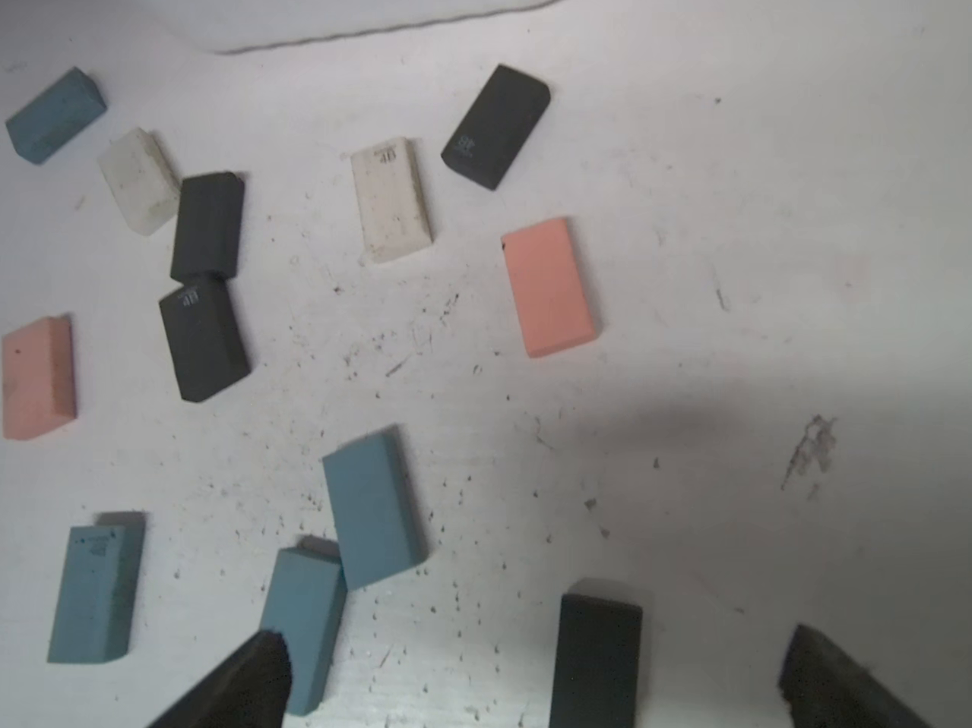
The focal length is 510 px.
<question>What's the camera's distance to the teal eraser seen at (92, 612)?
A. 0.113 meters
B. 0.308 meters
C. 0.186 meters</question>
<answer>C</answer>
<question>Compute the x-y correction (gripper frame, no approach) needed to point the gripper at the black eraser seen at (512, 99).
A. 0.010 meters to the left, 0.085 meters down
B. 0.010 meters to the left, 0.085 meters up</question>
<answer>B</answer>
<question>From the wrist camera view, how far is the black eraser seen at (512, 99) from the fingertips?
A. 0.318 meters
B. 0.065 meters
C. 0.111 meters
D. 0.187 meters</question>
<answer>D</answer>
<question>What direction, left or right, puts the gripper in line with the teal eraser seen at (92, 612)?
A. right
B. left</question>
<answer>B</answer>
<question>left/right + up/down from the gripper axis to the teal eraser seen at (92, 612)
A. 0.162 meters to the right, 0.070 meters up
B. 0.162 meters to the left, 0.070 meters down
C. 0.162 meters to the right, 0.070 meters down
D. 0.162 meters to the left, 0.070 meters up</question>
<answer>B</answer>
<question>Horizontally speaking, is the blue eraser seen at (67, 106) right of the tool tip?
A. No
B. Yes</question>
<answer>A</answer>
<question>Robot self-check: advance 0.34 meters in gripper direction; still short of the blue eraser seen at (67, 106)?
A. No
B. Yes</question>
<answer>A</answer>
